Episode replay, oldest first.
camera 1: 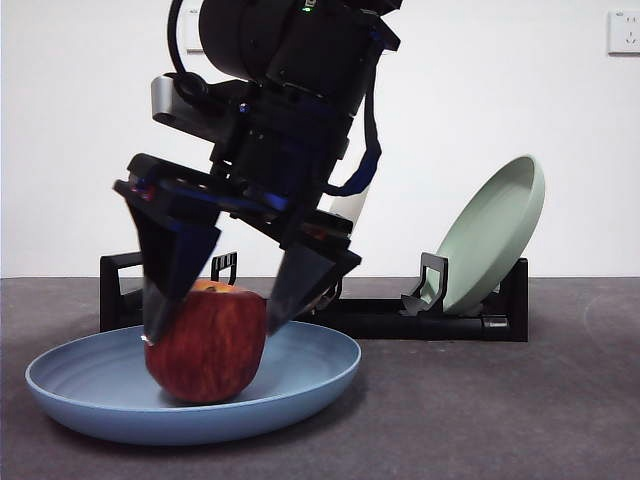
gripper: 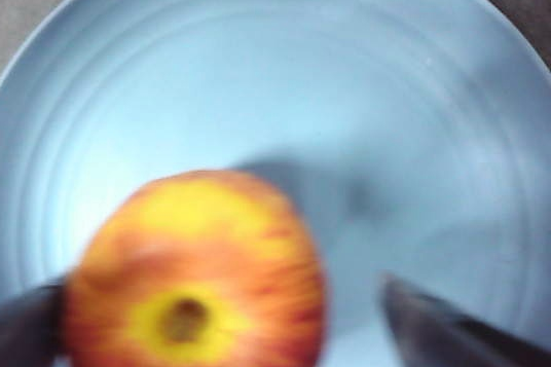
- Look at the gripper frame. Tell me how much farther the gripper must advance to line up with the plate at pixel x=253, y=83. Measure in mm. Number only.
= 50
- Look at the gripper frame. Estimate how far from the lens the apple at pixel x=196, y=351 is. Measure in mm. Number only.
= 100
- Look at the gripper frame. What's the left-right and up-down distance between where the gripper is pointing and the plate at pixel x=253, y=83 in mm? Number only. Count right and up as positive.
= [8, 50]
